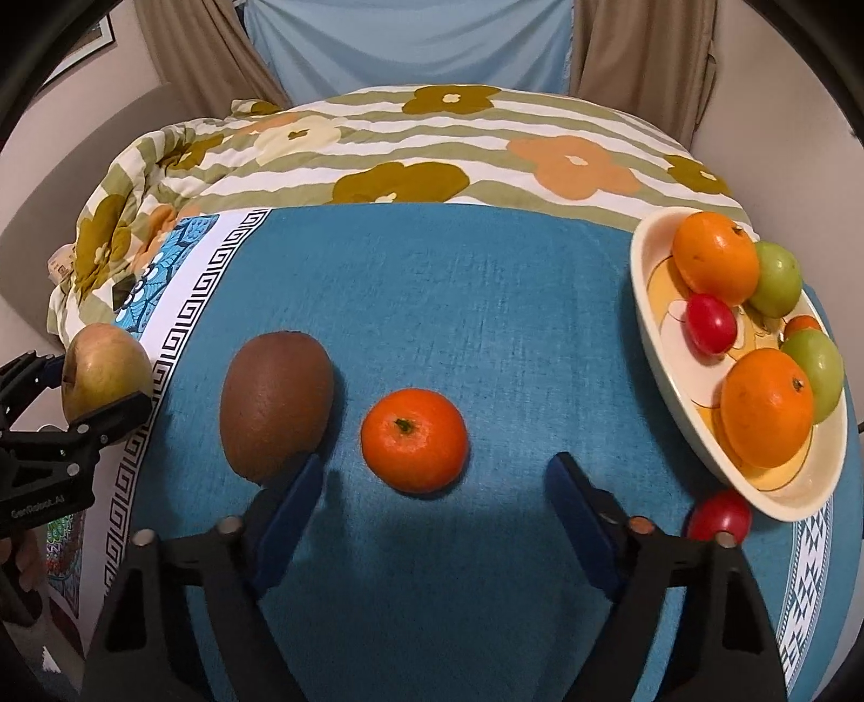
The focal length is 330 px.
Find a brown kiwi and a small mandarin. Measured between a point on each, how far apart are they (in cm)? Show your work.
Brown kiwi: at (276, 405), depth ≈ 11.1 cm
Small mandarin: at (413, 439), depth ≈ 10.6 cm
Gap in the image plane ≈ 5.2 cm
Depth gap = 11.1 - 10.6 = 0.5 cm
Distance = sqrt(gap in the image plane^2 + depth gap^2) = sqrt(5.2^2 + 0.5^2) = 5.2 cm
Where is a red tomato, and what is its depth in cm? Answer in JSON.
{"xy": [709, 325], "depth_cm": 12.0}
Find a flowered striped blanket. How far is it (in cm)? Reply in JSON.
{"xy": [432, 146], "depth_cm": 58.2}
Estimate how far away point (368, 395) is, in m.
0.146
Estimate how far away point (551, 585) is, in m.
0.102
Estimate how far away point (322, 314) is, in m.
0.170
